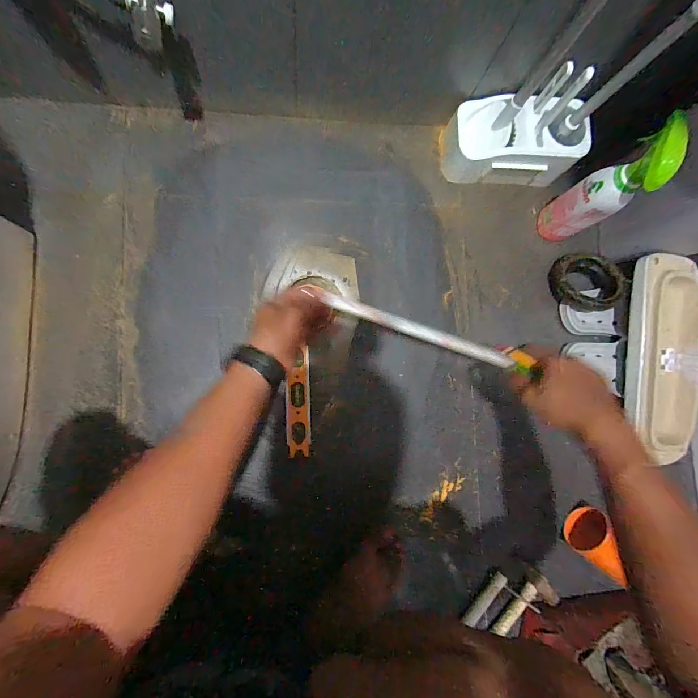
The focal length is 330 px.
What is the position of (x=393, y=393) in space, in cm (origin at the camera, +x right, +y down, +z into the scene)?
(8.0, 8.0, 59.8)

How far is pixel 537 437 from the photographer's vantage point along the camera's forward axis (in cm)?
60.7

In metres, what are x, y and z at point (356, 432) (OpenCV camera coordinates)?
(0.014, 0.149, 0.593)

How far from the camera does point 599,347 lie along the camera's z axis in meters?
0.638

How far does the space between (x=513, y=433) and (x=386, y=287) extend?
0.353 metres

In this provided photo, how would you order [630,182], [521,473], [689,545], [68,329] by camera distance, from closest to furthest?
[689,545], [630,182], [68,329], [521,473]

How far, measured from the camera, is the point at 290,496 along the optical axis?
0.541 metres

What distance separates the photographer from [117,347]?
1.737 ft

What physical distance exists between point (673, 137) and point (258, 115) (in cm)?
59.8

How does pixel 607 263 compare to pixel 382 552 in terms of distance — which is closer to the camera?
pixel 382 552

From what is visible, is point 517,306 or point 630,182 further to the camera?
point 517,306

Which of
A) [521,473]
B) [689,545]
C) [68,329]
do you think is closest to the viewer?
[689,545]

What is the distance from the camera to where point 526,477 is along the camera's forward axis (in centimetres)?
60.1

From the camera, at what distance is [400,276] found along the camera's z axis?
0.613 m

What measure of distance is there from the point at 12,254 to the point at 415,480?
70.2 cm

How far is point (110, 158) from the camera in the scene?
0.532 metres

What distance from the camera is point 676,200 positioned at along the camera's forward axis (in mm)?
508

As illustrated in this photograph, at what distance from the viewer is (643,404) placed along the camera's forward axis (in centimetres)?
57.2

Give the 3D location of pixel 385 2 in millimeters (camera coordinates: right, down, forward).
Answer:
(55, -517, 497)

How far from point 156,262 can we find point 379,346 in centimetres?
40.1

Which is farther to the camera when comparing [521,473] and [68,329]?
[521,473]

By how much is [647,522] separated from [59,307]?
80.6 centimetres

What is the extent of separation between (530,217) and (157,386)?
0.727 m
